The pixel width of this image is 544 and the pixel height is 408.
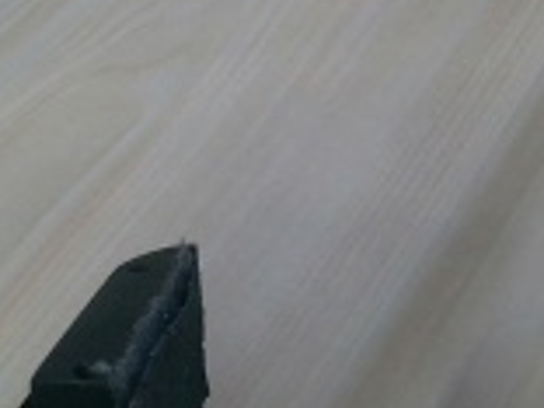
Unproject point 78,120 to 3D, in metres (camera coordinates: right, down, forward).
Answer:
(-0.054, -0.023, 0.222)

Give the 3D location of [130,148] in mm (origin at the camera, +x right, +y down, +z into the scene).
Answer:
(-38, -15, 214)

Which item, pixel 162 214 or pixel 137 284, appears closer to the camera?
pixel 137 284

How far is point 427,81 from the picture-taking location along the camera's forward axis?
218 millimetres

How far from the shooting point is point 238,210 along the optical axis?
198 mm

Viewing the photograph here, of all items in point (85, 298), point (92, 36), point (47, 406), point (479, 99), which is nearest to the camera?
point (47, 406)

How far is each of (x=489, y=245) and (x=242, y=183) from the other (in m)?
0.066

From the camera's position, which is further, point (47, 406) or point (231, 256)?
point (231, 256)

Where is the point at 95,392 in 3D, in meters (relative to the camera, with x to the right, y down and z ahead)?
(-0.016, 0.018, 0.071)

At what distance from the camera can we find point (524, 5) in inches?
9.19

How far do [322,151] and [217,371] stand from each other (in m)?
0.068

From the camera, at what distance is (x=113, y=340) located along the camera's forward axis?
0.079 metres

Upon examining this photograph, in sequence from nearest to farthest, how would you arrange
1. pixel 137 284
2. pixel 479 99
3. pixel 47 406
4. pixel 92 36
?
pixel 47 406 → pixel 137 284 → pixel 479 99 → pixel 92 36

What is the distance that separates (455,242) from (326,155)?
43mm

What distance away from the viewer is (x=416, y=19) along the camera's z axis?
0.234 meters

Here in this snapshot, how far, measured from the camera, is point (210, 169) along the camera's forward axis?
0.207 m

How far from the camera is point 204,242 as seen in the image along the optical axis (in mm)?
193

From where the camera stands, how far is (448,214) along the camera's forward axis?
0.191m

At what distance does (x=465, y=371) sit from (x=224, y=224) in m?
0.071

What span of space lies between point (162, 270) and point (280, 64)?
14.1 centimetres

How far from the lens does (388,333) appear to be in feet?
0.568

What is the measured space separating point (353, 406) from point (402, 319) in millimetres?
24

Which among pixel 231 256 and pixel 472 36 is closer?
pixel 231 256
